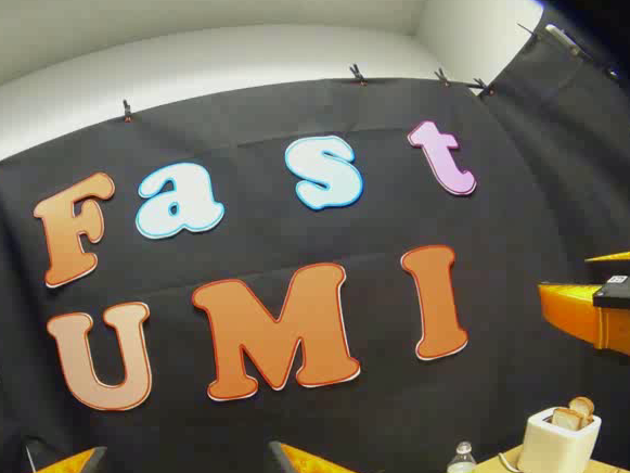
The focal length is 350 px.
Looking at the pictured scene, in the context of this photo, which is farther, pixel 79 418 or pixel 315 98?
pixel 315 98

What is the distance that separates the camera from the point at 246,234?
0.837 metres

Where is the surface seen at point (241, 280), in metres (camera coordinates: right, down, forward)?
(-0.172, 0.117, 0.794)

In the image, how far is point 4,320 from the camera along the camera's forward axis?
0.682m

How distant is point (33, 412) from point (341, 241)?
105.0cm

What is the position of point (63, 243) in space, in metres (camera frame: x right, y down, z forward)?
(-0.688, -0.002, 0.782)

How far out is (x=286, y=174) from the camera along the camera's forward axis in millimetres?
913

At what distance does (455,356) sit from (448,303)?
14.7cm

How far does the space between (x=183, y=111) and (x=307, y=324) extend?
79.9 cm

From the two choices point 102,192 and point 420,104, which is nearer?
point 102,192

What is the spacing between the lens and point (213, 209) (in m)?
0.854

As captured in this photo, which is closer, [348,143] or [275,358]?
[275,358]

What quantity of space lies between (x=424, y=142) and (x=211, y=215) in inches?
26.98

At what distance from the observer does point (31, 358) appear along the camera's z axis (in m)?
0.685

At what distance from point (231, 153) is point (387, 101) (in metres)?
0.555

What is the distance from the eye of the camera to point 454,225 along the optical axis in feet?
2.996

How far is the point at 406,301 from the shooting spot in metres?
0.822

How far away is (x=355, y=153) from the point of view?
3.144 ft

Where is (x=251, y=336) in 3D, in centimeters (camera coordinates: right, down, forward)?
(-14.0, 25.9, 75.1)

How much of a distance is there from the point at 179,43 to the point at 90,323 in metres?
1.797

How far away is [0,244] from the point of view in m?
0.750
